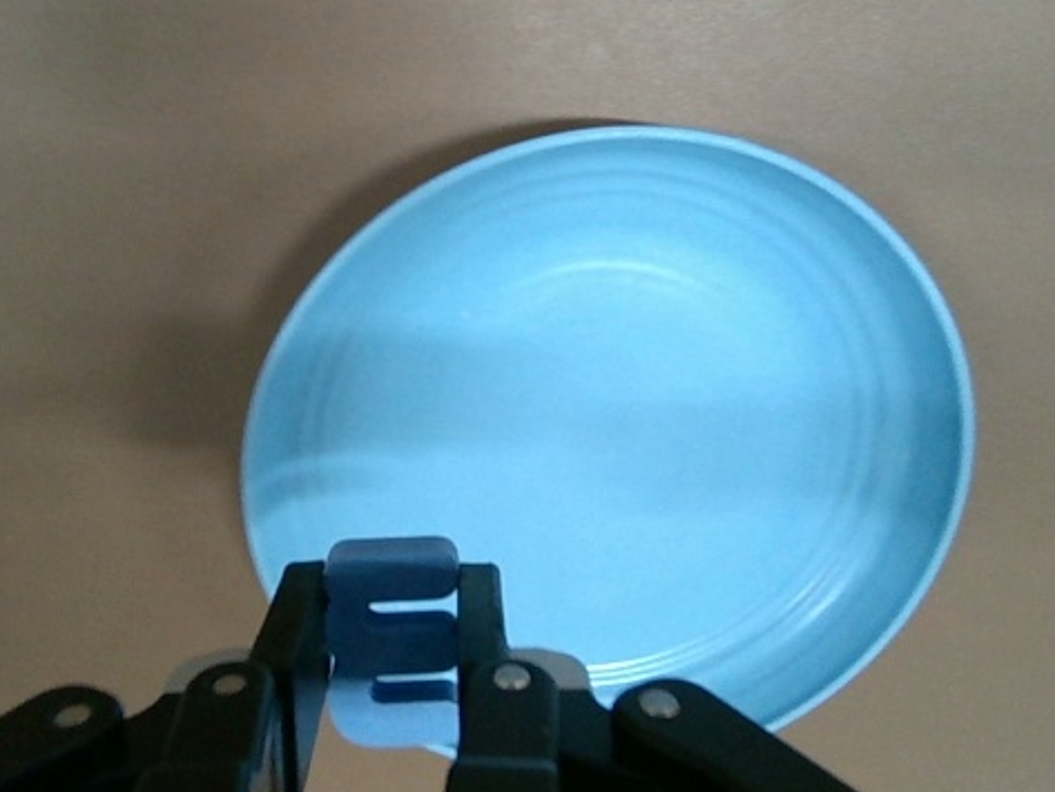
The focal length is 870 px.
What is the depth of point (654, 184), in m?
0.224
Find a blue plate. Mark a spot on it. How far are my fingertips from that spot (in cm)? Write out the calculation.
Where the fingertips would meet: pixel (392, 605), depth ≈ 16.4 cm
Blue plate: pixel (630, 360), depth ≈ 24.4 cm
Forward = object depth - fingertip depth = 24.4 - 16.4 = 8.0 cm
Right of the fingertips ≈ 6.2 cm
Down from the fingertips ≈ -4.0 cm
Straight-line distance = sqrt(forward^2 + right^2 + down^2) = sqrt(8.0^2 + 6.2^2 + (-4.0)^2) = 10.9 cm
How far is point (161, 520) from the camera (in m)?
0.256
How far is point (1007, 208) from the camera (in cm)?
23.9
